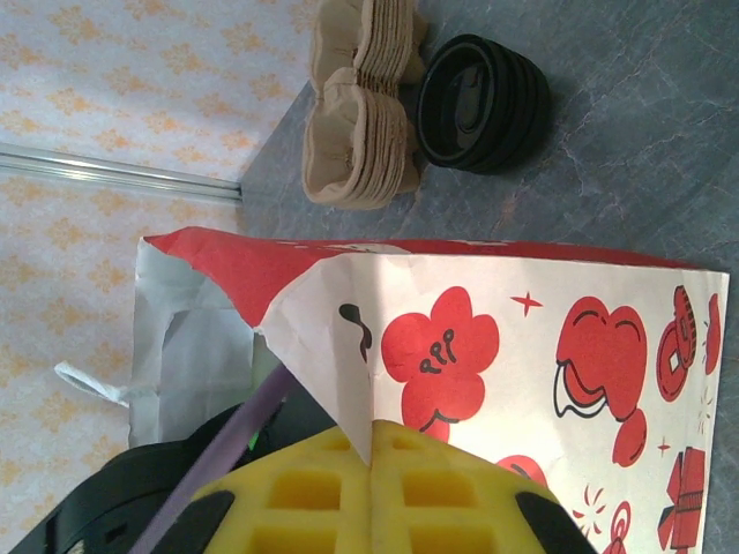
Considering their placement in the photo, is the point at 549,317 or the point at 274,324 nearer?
the point at 274,324

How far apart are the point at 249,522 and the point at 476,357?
0.074m

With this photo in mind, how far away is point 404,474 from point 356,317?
0.035m

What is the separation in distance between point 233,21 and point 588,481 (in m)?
0.636

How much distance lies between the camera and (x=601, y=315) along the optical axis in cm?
15.3

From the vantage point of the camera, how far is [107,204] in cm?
79.5

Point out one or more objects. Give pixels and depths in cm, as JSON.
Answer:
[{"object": "bag", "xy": [520, 346], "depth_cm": 12.7}]

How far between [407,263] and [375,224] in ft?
1.313

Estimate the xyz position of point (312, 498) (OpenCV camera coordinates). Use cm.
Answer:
(-1.0, 3.6, 7.2)

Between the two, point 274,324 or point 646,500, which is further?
point 646,500

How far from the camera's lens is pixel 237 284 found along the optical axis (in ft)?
0.357

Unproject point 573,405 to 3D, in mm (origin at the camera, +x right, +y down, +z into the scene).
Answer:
(64, 43, 145)

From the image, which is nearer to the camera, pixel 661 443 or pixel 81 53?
pixel 661 443

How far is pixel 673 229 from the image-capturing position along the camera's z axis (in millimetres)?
262

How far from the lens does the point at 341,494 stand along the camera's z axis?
2.58 inches

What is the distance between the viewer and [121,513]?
0.466ft

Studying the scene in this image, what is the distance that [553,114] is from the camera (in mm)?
329

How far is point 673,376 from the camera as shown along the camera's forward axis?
197 mm
